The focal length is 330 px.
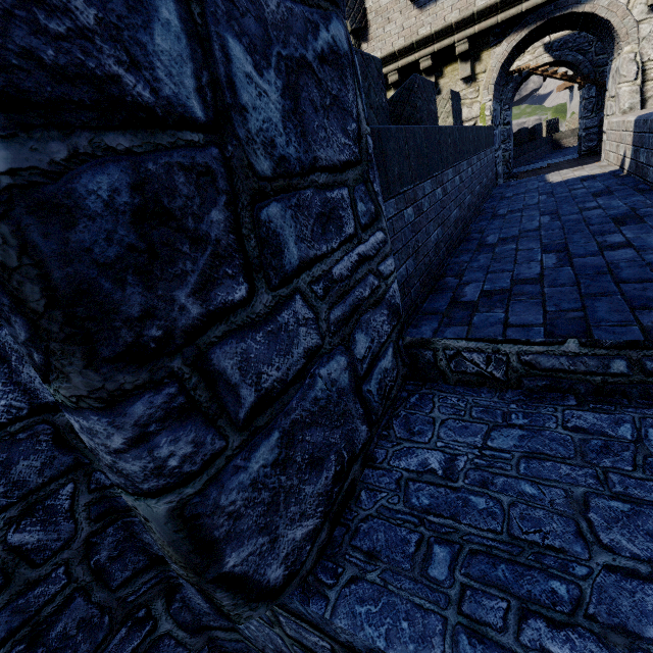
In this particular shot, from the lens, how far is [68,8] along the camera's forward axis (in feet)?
2.77

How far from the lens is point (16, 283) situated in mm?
829

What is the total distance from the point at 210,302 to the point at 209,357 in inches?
8.0

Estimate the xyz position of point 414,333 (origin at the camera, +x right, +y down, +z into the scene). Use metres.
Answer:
(0.79, 0.06, 2.91)

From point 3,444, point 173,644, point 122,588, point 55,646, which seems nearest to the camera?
point 3,444

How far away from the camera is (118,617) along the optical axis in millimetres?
2430

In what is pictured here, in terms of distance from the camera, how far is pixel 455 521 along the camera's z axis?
1822 mm

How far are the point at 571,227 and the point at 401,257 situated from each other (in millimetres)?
3144

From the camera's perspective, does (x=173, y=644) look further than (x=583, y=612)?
Yes

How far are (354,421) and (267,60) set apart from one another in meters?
2.00

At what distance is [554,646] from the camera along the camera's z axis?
4.26 feet

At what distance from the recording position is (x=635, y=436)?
6.53 feet

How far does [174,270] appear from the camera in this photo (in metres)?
1.09

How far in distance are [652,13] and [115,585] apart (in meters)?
13.7

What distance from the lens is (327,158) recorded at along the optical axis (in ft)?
6.19

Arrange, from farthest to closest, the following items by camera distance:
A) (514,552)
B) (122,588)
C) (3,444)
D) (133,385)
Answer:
1. (122,588)
2. (3,444)
3. (514,552)
4. (133,385)

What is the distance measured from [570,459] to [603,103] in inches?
743

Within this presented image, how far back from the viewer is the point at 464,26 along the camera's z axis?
877 centimetres

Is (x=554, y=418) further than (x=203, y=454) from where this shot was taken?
Yes

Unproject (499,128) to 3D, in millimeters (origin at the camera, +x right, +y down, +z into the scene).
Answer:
(5785, -6638, 10922)

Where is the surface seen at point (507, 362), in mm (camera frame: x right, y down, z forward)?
(1405, 281, 2533)

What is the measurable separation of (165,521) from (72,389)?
0.59 metres

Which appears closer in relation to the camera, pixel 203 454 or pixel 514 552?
pixel 203 454
